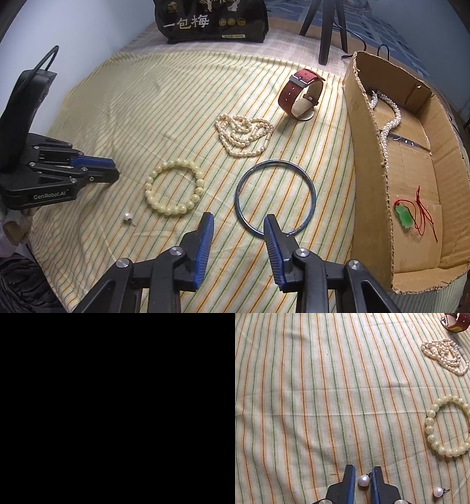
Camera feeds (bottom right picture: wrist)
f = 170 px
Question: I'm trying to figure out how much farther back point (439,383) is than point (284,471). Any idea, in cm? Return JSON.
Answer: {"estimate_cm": 4.2}

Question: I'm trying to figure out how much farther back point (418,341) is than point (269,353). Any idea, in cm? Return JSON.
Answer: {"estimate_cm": 2.5}

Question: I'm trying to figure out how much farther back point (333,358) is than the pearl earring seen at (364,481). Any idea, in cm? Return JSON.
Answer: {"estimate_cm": 3.7}

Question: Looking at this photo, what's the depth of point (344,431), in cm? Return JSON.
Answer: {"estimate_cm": 12.8}

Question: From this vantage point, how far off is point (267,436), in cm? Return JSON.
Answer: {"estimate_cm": 12.0}

